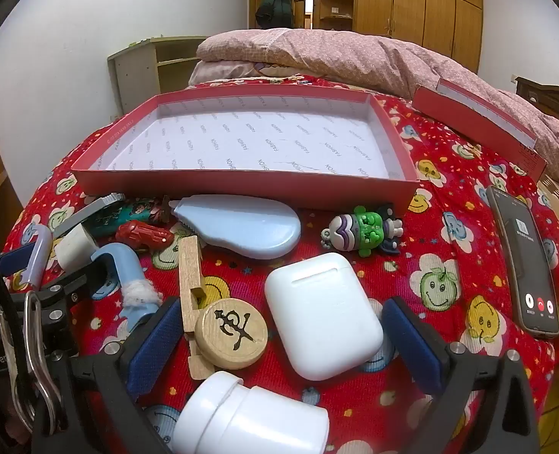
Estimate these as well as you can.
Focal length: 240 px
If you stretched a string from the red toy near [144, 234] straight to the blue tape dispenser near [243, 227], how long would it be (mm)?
63
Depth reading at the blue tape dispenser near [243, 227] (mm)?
127
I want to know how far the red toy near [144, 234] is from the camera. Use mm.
126
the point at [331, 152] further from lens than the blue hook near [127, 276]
yes
